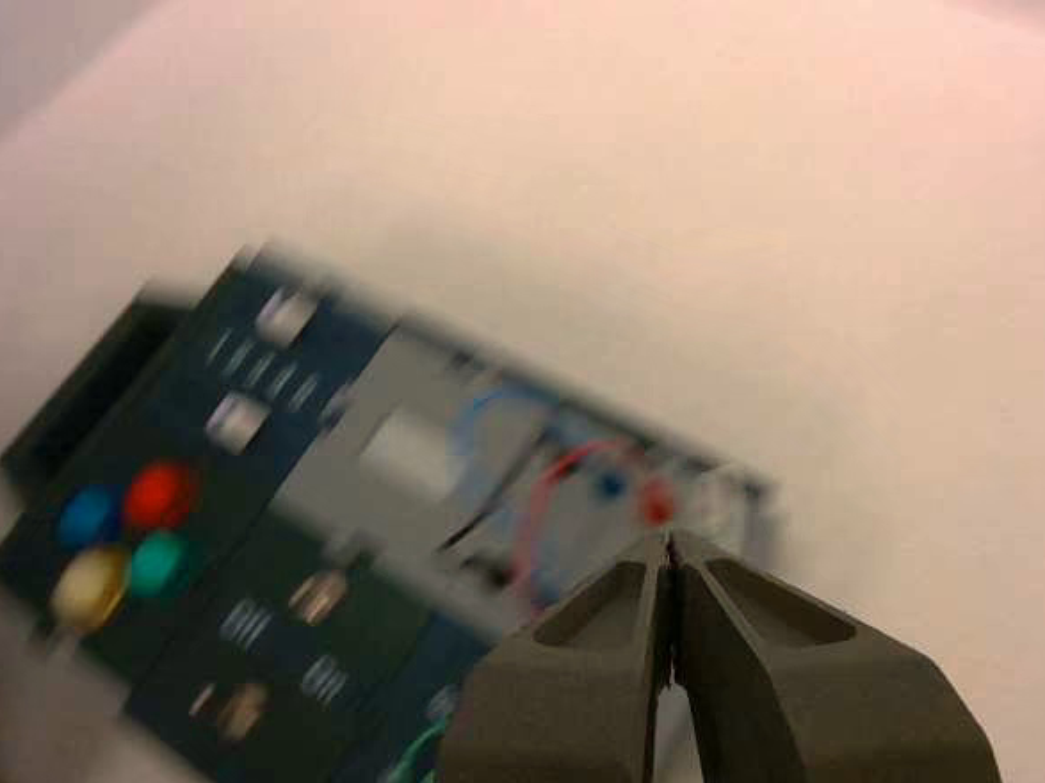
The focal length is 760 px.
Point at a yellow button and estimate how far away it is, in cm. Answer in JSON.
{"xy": [89, 589], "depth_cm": 33.1}
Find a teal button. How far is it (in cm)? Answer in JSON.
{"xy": [159, 563], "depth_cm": 33.0}
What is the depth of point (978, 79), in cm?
49.0
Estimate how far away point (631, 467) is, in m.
0.327
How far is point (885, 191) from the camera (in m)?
0.466
